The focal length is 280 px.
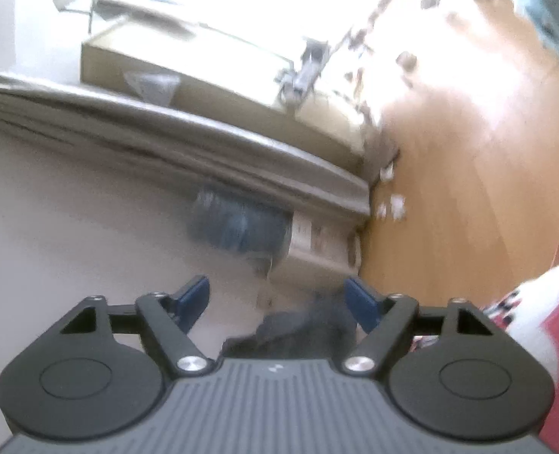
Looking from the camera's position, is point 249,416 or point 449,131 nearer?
point 249,416

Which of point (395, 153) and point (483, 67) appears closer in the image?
point (483, 67)

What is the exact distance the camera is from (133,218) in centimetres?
112.0

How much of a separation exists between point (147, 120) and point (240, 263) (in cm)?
74.5

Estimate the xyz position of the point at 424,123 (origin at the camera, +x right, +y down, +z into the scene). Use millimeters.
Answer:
(641, -454, 1086)

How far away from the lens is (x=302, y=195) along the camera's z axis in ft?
3.961

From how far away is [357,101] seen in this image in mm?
1784

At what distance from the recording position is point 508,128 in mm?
652

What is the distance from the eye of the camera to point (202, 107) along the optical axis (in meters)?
1.291

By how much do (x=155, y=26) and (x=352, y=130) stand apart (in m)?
1.378

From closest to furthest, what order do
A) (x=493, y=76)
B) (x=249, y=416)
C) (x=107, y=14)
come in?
(x=249, y=416), (x=493, y=76), (x=107, y=14)

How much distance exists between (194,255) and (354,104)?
127.4 cm

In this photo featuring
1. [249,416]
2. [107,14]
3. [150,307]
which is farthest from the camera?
[107,14]

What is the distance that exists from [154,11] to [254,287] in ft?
5.660

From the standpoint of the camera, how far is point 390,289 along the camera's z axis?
99.7 cm

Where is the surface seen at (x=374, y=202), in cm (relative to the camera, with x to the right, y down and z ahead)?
(44.7, -11.4, 128.2)

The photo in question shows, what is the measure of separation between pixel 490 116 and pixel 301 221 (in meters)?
0.889

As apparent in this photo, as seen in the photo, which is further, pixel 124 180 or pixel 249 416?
pixel 124 180

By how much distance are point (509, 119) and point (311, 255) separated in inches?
36.78

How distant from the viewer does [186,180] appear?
1.209 meters

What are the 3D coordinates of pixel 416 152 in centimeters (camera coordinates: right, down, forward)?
(58.8, -32.2, 109.9)

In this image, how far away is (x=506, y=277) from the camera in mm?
568

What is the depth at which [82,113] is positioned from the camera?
88.1cm
